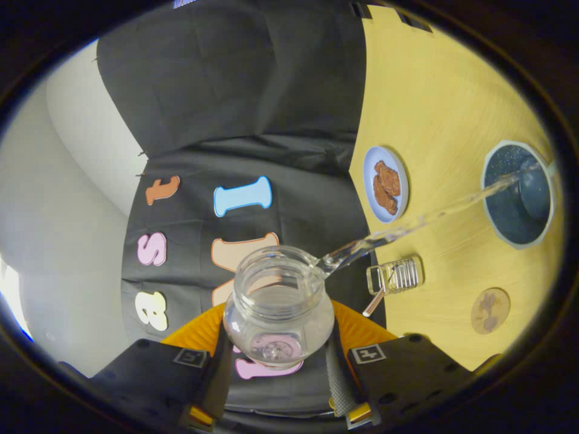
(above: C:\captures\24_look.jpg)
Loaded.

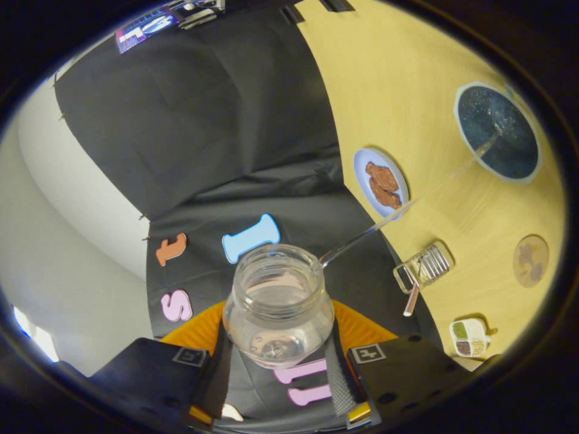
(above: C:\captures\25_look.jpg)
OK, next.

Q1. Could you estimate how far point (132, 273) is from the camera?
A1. 2.337 m

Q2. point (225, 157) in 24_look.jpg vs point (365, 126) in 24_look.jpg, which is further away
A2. Point (225, 157) in 24_look.jpg

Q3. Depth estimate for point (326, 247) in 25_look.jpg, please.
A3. 0.766 m

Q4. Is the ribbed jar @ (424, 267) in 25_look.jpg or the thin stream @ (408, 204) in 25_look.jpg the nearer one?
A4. The ribbed jar

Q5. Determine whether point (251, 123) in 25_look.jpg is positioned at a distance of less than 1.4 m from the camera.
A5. Yes

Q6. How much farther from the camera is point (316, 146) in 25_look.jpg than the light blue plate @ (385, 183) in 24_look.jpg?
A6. 0.601 m

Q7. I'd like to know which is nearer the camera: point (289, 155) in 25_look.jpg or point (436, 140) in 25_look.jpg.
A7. Point (436, 140) in 25_look.jpg

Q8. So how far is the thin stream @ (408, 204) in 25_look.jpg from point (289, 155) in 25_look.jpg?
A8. 0.863 m

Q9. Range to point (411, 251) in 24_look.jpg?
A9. 0.399 m

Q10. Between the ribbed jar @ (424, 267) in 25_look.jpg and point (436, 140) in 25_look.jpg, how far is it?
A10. 0.265 m

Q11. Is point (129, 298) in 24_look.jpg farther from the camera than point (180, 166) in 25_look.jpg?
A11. No

